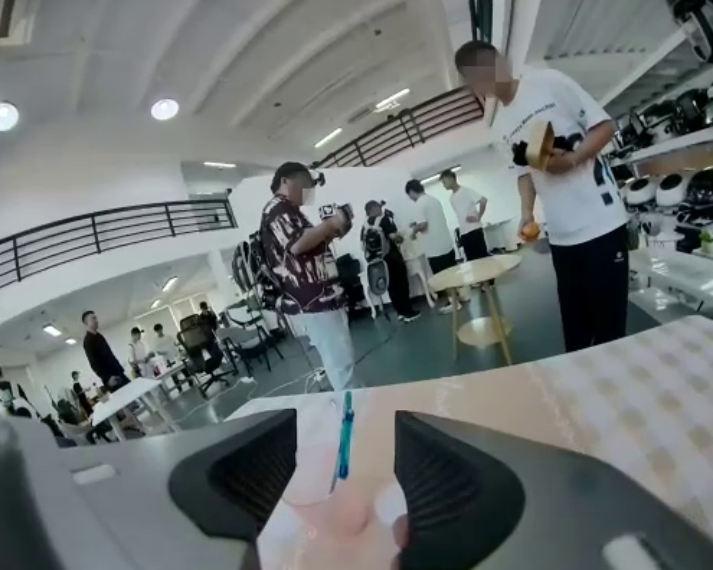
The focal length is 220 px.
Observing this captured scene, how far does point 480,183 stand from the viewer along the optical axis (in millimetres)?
4503

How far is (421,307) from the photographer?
3165 millimetres

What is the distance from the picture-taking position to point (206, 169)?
4.958 metres

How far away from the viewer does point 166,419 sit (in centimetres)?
111.0

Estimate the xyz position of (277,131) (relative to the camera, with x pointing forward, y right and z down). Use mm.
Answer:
(5850, -2375, -4789)

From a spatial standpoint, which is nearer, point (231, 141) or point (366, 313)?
point (366, 313)

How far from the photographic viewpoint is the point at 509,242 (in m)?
4.656

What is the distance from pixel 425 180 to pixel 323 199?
2.915m

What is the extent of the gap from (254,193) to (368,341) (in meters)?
3.779

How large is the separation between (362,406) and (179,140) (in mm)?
6726

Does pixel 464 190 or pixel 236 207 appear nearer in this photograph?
pixel 464 190

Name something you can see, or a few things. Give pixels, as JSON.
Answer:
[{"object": "blue stick", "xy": [343, 436]}, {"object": "translucent cup", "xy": [307, 480]}]

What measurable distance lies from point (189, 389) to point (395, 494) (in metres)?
4.773

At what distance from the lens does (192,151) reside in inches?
166.37

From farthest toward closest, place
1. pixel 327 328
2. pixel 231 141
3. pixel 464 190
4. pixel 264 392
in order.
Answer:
1. pixel 231 141
2. pixel 464 190
3. pixel 264 392
4. pixel 327 328

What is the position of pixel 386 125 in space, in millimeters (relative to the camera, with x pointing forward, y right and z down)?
(4347, 686, -3560)

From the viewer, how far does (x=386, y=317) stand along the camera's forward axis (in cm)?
328.5

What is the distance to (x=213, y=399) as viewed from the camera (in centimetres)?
246.2
